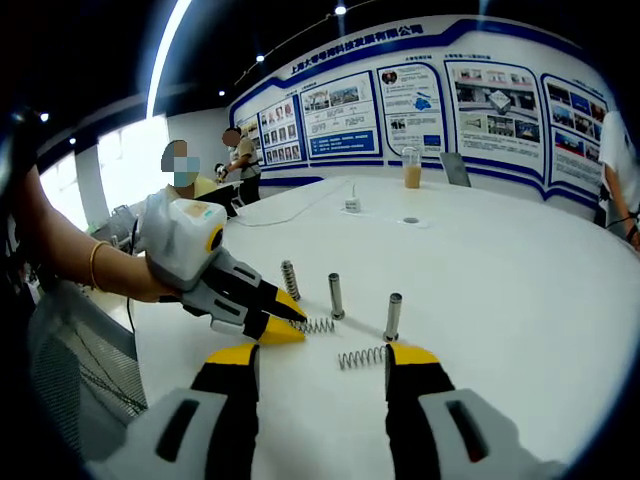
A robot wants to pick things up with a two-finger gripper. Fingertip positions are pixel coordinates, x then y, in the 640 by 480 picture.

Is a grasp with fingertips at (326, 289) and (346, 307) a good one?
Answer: Yes

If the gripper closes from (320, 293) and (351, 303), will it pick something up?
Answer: Yes

